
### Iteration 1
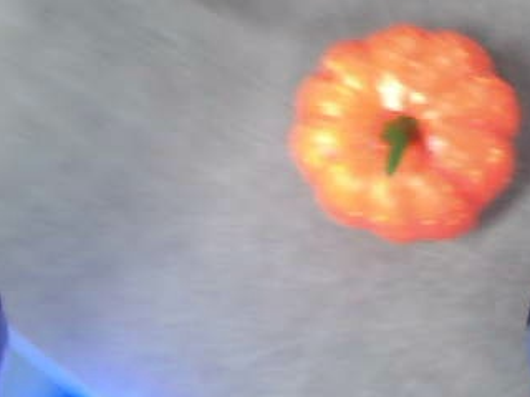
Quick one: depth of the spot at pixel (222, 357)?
31.3 cm
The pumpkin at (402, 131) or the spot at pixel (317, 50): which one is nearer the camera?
the pumpkin at (402, 131)
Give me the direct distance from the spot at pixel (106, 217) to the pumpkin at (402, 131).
15.3 cm
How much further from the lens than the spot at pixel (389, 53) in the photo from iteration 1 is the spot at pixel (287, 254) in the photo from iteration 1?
5.2 cm

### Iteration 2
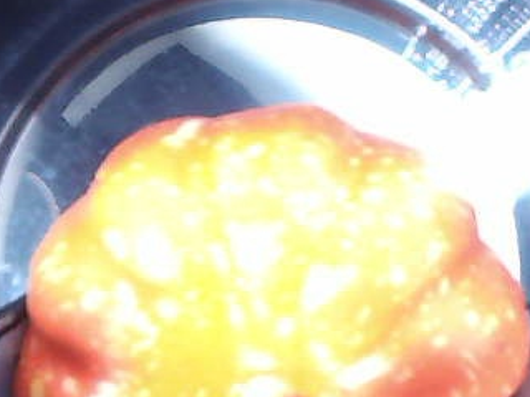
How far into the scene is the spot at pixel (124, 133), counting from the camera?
19.2 cm
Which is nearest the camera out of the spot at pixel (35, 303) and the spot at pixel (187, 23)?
the spot at pixel (35, 303)
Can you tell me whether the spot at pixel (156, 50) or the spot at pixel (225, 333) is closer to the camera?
the spot at pixel (225, 333)
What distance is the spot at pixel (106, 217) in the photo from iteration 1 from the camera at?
34.3 cm
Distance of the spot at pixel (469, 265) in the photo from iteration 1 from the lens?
29.0 cm

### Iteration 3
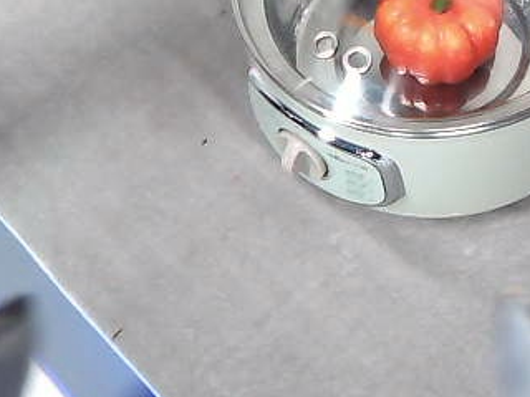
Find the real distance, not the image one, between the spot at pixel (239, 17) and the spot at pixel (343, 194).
12.8 cm

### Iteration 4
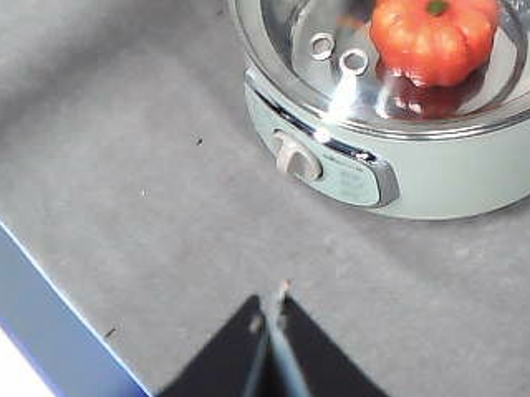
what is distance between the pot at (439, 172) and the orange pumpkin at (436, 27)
10.0 cm
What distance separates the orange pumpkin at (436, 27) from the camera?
46.2 cm
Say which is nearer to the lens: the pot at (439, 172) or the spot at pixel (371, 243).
the pot at (439, 172)
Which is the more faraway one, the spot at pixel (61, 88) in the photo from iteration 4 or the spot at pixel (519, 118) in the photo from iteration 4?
the spot at pixel (61, 88) in the photo from iteration 4
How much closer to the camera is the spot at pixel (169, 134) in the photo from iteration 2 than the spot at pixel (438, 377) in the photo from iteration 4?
36.9 cm
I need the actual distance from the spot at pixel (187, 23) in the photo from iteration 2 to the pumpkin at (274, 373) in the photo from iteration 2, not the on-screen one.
11.8 cm
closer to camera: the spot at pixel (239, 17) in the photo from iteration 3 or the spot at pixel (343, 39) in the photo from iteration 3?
the spot at pixel (239, 17) in the photo from iteration 3
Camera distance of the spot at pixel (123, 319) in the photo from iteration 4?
53.2 cm
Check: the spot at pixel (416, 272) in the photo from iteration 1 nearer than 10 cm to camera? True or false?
false
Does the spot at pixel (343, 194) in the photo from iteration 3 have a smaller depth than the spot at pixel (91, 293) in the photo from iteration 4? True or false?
true
